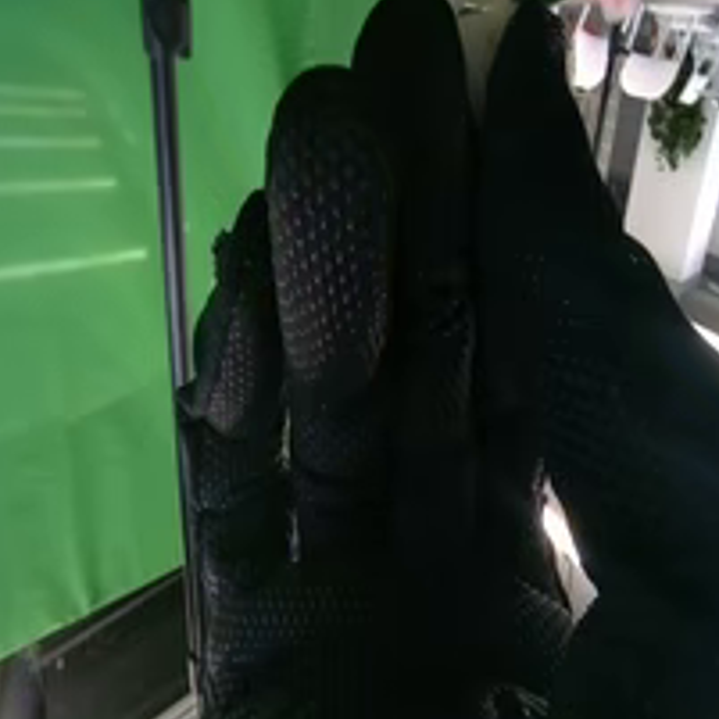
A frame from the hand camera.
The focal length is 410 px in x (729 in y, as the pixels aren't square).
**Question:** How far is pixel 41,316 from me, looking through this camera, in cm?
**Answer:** 99.1

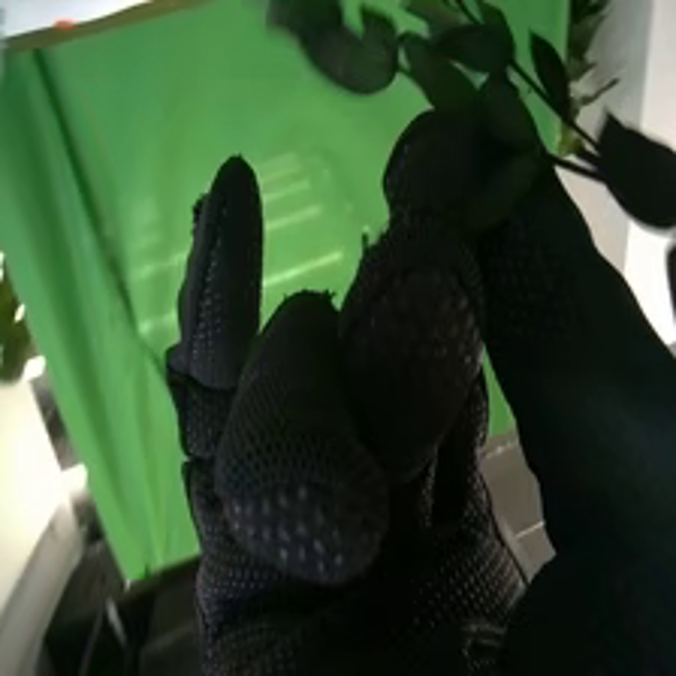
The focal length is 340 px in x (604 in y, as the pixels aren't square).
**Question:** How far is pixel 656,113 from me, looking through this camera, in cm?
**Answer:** 210.0

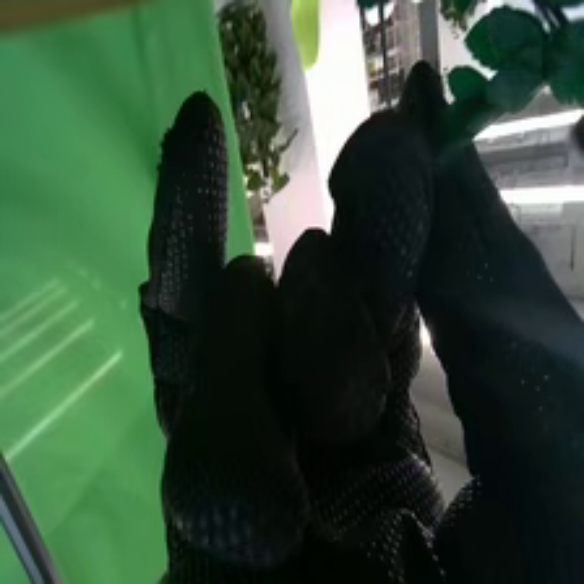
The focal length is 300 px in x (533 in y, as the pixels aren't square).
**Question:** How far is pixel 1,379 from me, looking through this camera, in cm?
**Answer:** 75.5

